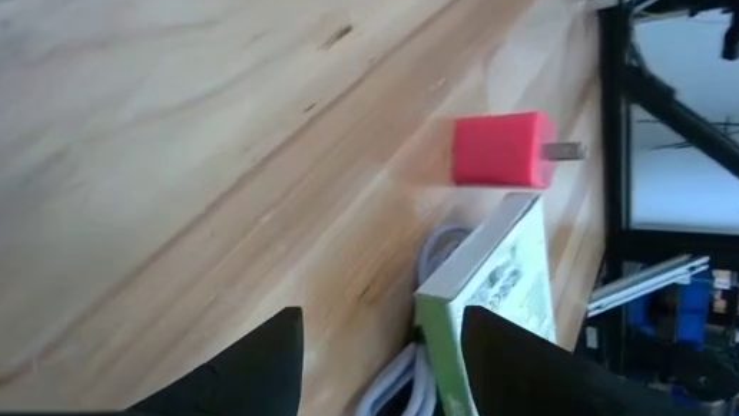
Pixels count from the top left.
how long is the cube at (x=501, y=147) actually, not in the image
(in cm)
5.6cm

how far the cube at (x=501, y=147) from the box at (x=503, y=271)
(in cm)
6.0cm

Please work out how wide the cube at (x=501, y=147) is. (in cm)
3.3cm

